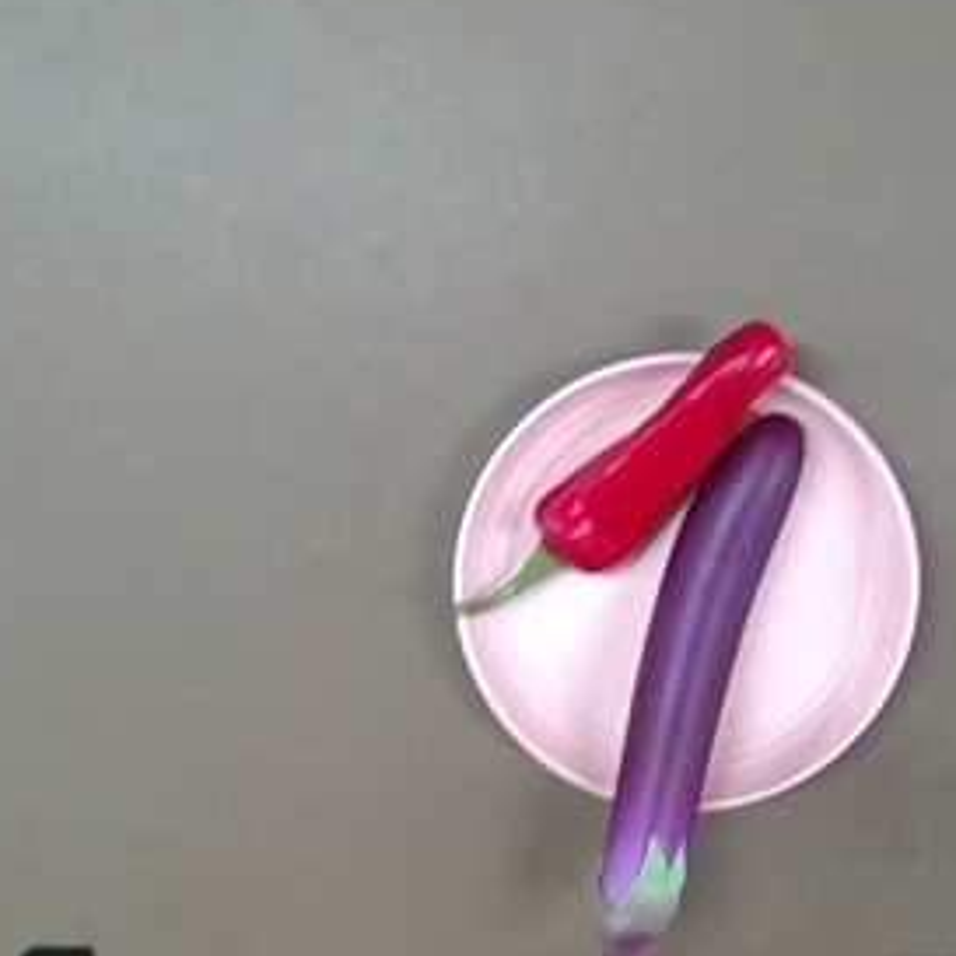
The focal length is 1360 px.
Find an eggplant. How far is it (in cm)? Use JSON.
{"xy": [740, 502], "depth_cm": 55.8}
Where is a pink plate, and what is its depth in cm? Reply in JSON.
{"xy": [835, 614], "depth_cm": 60.0}
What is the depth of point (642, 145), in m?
0.584
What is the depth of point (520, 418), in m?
0.603
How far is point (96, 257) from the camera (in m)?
0.600
